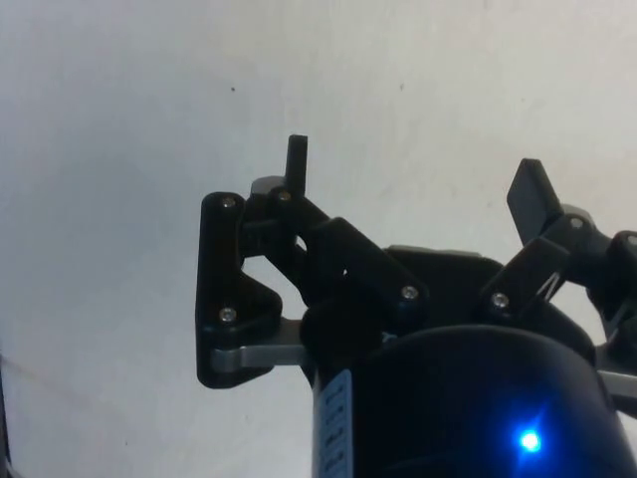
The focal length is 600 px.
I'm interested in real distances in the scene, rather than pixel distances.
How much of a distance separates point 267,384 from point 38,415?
9.07 inches

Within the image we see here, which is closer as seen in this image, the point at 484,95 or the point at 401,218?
the point at 484,95

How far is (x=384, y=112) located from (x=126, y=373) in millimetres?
344

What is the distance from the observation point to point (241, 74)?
414 millimetres

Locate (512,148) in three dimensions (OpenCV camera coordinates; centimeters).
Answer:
(14.0, -7.4, 44.6)

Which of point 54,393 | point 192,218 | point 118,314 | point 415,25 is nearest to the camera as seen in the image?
point 415,25

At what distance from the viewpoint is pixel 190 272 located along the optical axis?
19.94 inches

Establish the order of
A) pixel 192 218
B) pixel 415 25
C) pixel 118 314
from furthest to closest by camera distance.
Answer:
1. pixel 118 314
2. pixel 192 218
3. pixel 415 25

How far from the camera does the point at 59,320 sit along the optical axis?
534 mm

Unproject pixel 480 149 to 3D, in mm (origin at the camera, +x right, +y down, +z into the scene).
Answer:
(117, -73, 446)

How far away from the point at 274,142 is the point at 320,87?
0.176 feet

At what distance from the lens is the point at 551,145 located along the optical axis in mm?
445

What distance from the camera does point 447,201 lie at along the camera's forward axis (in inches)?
18.50

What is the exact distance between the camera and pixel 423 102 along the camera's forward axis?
0.42 meters

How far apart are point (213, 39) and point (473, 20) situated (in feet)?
0.56

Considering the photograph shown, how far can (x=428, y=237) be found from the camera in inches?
19.23

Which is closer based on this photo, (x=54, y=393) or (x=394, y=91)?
(x=394, y=91)

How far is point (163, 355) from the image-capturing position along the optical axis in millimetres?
559

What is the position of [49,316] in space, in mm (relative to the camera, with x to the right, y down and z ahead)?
(-236, 58, 531)

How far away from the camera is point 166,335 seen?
1.791 ft

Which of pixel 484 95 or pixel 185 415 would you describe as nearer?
pixel 484 95

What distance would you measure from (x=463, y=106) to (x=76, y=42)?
265mm

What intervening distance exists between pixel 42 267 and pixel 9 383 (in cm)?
15.0
